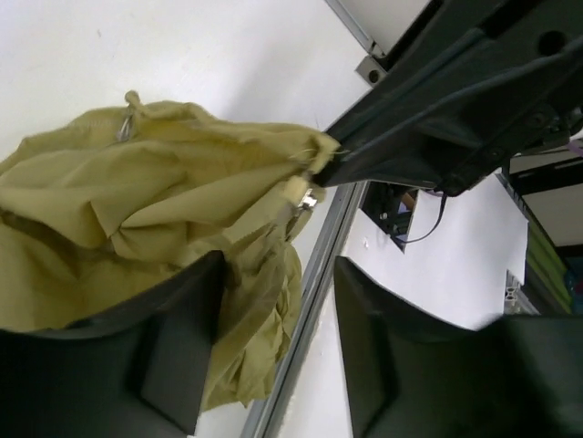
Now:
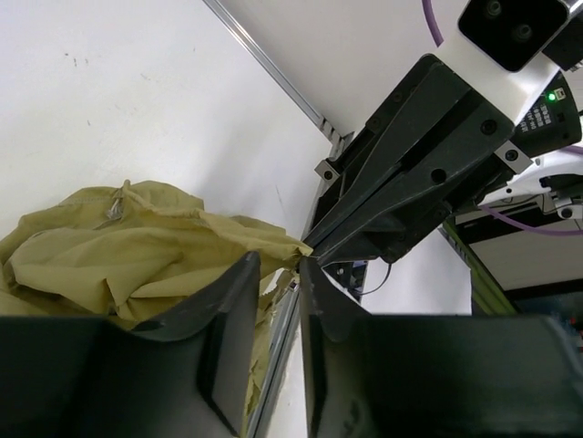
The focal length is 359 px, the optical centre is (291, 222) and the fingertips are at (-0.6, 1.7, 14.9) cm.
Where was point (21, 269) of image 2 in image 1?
[3, 192]
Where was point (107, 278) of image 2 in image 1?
[92, 202]
